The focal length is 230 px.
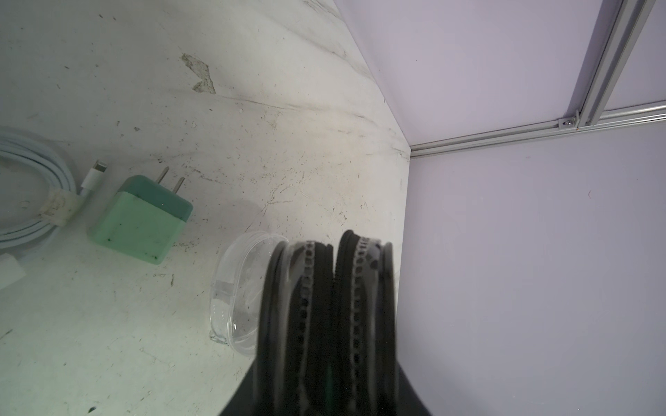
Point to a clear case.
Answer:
[241, 288]

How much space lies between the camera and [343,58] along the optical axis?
16.36 inches

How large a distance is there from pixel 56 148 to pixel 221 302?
0.470ft

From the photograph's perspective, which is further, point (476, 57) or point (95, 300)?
point (476, 57)

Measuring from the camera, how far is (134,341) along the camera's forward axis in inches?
6.57

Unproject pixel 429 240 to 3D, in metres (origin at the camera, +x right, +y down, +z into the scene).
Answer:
(0.291, 0.094, 0.667)

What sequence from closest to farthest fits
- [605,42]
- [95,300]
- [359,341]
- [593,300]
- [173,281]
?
[359,341], [95,300], [173,281], [605,42], [593,300]

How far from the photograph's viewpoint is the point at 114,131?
162 mm

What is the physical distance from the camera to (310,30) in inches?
13.45

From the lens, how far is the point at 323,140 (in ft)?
1.18

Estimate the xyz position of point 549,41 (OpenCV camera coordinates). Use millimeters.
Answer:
(399, -275, 418)

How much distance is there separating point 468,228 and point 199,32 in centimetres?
67.2

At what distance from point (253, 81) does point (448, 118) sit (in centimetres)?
56.1

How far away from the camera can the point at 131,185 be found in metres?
0.15

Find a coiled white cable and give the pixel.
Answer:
[32, 194]

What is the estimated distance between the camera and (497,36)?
0.43 m

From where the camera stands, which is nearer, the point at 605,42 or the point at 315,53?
the point at 315,53

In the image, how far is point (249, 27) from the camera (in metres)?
0.26

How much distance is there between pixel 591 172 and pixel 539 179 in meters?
0.09
